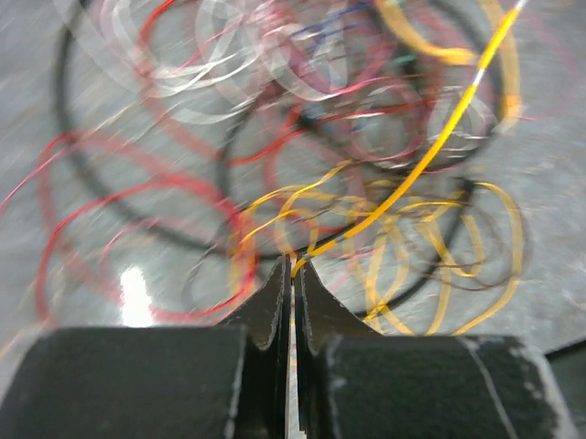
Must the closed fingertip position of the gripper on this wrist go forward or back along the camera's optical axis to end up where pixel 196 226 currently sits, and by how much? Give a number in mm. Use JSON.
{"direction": "forward", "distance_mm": 128}

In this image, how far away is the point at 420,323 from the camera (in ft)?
1.030

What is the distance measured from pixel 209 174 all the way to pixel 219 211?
0.031 meters

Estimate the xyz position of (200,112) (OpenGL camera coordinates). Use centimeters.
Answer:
(-7.9, 8.8, -28.9)

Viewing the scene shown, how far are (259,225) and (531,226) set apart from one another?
27.6 centimetres

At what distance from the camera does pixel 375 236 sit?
0.313 m

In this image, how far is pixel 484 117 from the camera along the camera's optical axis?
360 millimetres

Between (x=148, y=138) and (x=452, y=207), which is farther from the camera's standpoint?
(x=452, y=207)

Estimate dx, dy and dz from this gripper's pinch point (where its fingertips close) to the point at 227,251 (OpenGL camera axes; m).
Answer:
(-0.053, -0.005, -0.131)

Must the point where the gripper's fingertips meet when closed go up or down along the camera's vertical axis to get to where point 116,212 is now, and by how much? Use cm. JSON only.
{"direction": "up", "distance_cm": 2.5}

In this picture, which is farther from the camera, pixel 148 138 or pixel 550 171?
pixel 550 171

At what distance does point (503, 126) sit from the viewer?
365 mm

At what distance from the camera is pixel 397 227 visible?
31.9 centimetres

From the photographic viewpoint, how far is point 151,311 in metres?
0.261

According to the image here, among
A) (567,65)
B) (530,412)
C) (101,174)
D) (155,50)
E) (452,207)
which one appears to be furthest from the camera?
(567,65)

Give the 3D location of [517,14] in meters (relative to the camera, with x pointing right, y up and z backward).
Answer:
(0.243, 0.229, -0.393)

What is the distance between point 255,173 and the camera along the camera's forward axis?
294mm

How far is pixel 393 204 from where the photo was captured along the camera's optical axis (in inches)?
12.55

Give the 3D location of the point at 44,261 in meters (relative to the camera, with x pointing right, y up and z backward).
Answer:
(-0.178, -0.028, -0.248)

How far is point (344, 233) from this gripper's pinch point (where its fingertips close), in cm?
16.2

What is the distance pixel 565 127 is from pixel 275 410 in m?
0.461

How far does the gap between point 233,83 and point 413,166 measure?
173 mm

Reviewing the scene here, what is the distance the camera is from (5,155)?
0.251 metres

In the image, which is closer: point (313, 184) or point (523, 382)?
point (523, 382)

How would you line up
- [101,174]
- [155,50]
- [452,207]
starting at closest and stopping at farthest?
[101,174], [155,50], [452,207]

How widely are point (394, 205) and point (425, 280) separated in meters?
0.073

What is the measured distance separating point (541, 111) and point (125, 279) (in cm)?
43.8
